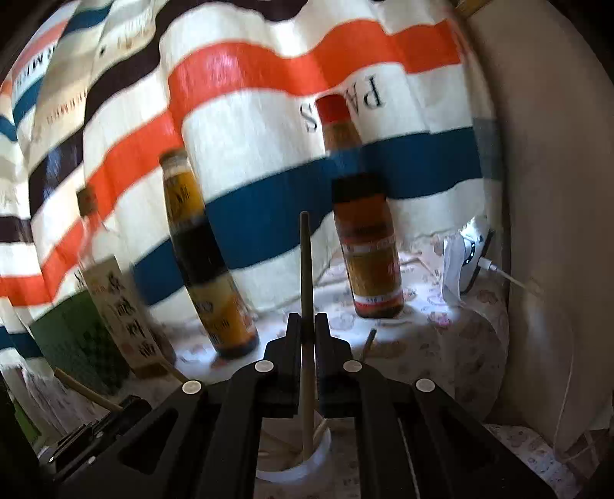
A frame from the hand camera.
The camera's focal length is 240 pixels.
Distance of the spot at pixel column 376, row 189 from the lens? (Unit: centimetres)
roughly 22.7 centimetres

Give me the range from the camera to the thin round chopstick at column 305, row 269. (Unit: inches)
roughly 5.1 inches

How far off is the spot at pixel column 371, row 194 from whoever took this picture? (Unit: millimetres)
roughly 229 millimetres

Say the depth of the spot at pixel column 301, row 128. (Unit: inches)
roughly 8.6 inches

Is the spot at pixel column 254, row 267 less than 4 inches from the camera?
no

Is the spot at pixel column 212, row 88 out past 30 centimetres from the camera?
no

